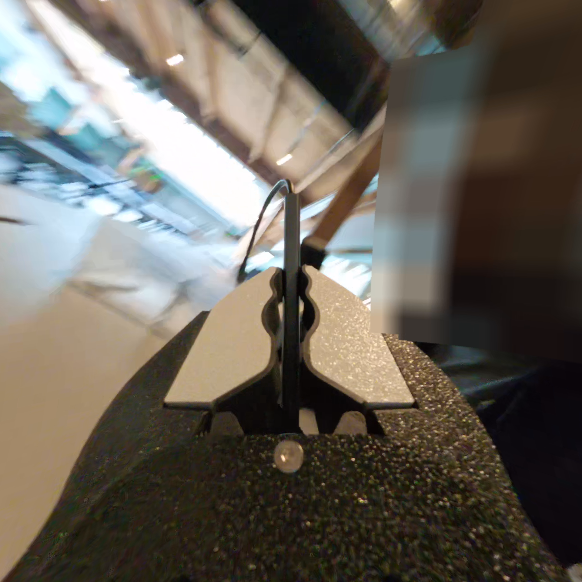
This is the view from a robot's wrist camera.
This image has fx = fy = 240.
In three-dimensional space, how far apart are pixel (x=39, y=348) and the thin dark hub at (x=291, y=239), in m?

0.240m

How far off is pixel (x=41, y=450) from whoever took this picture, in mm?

145mm

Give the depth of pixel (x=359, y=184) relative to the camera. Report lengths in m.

1.934m

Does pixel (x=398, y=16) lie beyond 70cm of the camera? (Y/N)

Y

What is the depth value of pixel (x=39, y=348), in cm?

20.7cm

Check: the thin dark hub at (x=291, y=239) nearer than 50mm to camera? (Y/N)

N

